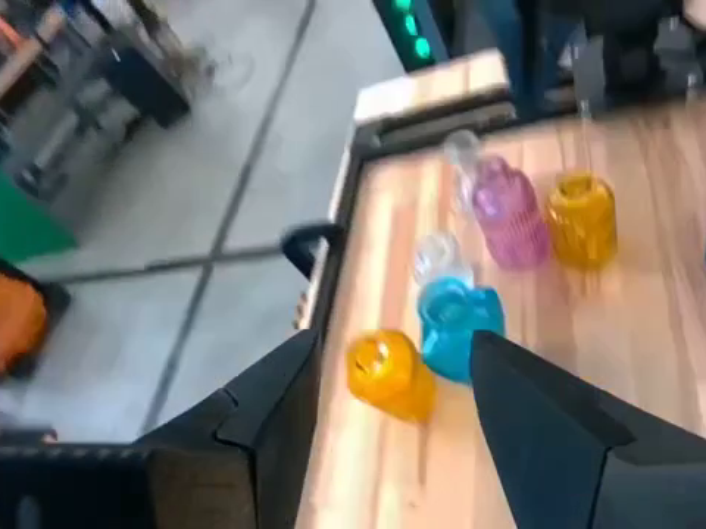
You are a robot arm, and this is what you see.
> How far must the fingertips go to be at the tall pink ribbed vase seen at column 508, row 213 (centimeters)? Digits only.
39.0
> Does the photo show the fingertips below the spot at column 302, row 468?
no
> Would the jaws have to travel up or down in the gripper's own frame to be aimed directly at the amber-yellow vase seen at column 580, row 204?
down
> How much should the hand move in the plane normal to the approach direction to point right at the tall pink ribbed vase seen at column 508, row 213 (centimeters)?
13.5 to the right, then 5.4 down
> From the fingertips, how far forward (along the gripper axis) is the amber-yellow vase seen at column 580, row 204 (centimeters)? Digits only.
32.5
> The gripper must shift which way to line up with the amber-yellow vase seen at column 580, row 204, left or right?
right
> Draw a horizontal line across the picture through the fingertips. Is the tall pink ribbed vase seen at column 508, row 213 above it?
yes
